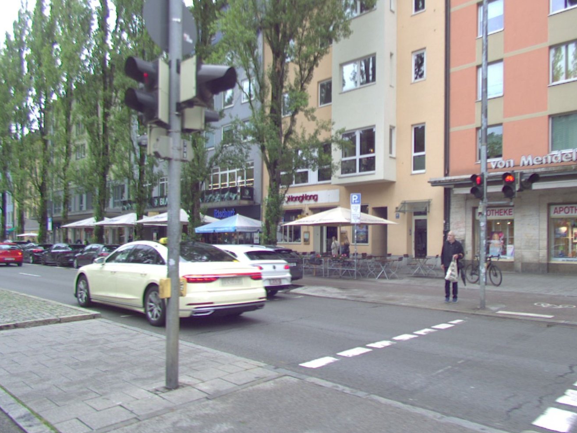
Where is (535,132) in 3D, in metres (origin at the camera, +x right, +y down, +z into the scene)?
(10.60, -3.51, 18.17)

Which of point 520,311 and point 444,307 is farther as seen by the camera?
point 444,307

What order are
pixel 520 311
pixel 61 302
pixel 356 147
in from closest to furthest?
1. pixel 520 311
2. pixel 61 302
3. pixel 356 147

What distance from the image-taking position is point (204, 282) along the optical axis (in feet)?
22.3

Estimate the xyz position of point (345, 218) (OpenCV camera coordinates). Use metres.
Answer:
(2.46, 0.07, 18.70)

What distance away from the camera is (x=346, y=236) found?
79.5 feet

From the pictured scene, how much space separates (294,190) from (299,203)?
1.01 meters

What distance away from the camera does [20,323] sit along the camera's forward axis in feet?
25.1

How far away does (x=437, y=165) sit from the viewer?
2161 cm

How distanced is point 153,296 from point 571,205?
676 inches

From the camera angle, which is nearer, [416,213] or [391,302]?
[391,302]

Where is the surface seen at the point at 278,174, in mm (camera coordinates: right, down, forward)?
(-446, -2074, 22355)

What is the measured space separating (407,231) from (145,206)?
19360mm

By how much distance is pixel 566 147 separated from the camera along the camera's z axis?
1745 cm

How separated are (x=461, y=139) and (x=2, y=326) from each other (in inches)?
759

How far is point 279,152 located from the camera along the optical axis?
810 inches

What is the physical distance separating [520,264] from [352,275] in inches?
291

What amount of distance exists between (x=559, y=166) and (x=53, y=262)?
28.3 metres

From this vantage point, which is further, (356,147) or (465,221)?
(356,147)

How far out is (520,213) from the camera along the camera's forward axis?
731 inches

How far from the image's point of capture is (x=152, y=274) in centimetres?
776

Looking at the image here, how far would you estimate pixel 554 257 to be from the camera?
1793cm

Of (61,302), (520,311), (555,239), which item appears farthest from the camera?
(555,239)
